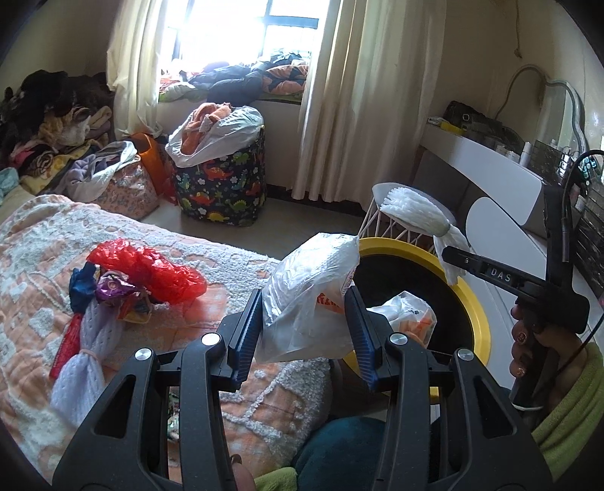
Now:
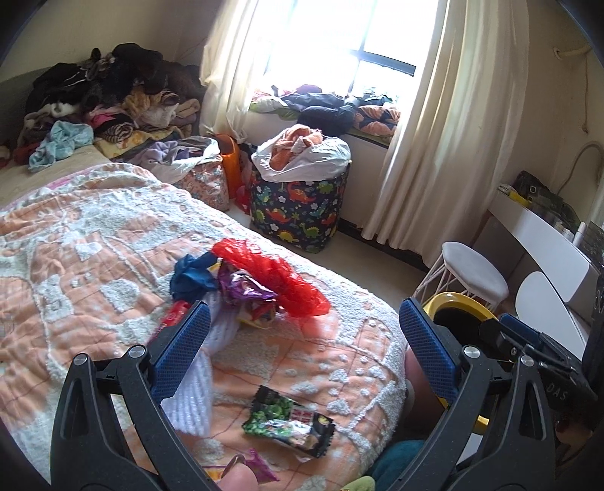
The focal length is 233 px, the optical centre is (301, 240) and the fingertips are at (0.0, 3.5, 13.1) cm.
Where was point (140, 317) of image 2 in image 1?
[57, 337]
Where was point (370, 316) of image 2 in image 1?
[265, 285]
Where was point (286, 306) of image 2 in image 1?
[156, 296]
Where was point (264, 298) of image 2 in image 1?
[124, 294]
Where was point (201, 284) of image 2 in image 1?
[84, 293]
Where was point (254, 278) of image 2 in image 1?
[120, 276]
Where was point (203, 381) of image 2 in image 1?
[93, 384]
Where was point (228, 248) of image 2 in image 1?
[98, 253]
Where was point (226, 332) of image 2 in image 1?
[110, 334]
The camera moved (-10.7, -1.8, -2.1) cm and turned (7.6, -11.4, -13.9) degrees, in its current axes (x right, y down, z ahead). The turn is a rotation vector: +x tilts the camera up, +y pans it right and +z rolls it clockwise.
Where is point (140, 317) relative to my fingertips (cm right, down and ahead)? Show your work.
Match in image 1: (57, 337)
Lens distortion: too large to triangulate
Estimated depth: about 20.4 cm
Right of the camera: about -17.9 cm
Down from the camera: about 8.5 cm
From the fingertips = (right, down, depth) - fingertips = (-17.9, 8.5, 20.4) - (0.0, 3.5, 13.1) = (-17.9, 5.0, 7.3) cm
Between the fingers? no
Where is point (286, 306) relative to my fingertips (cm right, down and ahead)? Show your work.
Match in image 1: (156, 296)
Lens distortion: too large to triangulate
Estimated depth: about 24.8 cm
Right of the camera: about -1.7 cm
Down from the camera: about 7.2 cm
From the fingertips = (right, down, depth) - fingertips = (-1.7, 7.2, 24.8) - (0.0, 3.5, 13.1) = (-1.7, 3.7, 11.7) cm
Between the fingers? no
